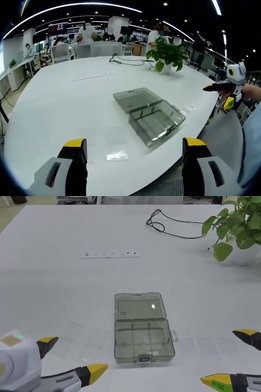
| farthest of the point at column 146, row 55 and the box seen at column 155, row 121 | The point at column 146, row 55 |
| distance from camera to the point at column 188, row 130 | 28.1 cm |
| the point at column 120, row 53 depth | 118.5 cm |
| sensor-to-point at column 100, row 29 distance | 445.5 cm |
